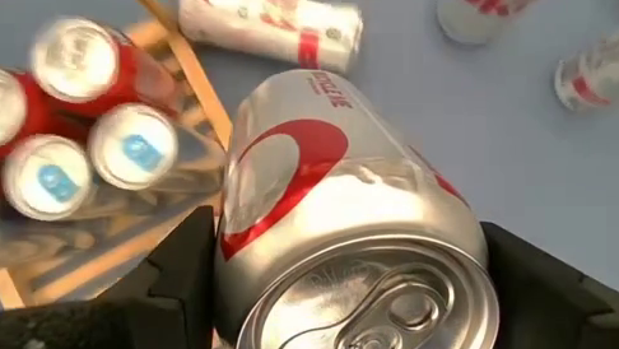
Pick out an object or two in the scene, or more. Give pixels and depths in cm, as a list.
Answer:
- ninth can (347, 274): 7.7 cm

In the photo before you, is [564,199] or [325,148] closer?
[325,148]

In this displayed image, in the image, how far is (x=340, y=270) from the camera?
0.077 m

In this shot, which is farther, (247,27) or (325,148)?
(247,27)

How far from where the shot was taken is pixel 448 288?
8.1 cm

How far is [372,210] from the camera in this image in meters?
0.076

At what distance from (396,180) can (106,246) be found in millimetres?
379

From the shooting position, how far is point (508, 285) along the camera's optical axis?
3.23 inches

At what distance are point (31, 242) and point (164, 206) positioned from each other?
0.114m

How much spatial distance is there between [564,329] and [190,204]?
0.356 m

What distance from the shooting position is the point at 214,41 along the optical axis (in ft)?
1.186

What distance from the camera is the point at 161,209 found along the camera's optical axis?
390mm

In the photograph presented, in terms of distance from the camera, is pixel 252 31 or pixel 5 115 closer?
pixel 5 115

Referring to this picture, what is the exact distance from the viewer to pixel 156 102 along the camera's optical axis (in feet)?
1.100

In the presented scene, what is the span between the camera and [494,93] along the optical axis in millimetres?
384

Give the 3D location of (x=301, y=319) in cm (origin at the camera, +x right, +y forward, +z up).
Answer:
(-0.2, 8.0, -2.8)

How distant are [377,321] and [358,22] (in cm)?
30.5

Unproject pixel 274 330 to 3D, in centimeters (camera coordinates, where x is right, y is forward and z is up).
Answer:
(-0.7, 7.9, -3.0)
